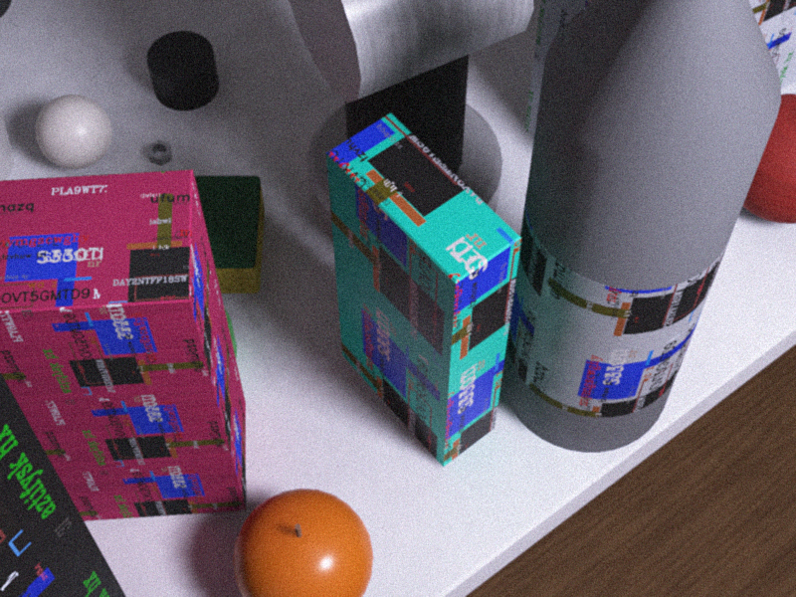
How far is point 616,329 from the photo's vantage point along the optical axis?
54.0 cm

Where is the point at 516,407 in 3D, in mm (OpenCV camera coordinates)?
(61, 56, 648)

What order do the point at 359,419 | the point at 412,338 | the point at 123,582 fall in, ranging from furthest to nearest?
the point at 359,419, the point at 123,582, the point at 412,338

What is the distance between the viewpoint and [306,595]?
0.553 meters

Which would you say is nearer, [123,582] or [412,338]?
[412,338]

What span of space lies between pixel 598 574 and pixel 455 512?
93.0cm

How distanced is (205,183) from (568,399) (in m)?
0.238

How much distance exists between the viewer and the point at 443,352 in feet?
1.794

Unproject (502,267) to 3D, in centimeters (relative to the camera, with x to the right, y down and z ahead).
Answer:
(4.3, -1.3, 51.2)

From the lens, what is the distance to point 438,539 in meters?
0.619

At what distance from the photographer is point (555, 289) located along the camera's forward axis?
0.536 metres

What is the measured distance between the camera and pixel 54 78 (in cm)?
77.9

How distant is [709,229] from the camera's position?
48.6cm

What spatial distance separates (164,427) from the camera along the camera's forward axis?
0.544 metres

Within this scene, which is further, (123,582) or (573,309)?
(123,582)

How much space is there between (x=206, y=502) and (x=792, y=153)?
0.354 metres

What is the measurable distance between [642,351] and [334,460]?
0.571 feet
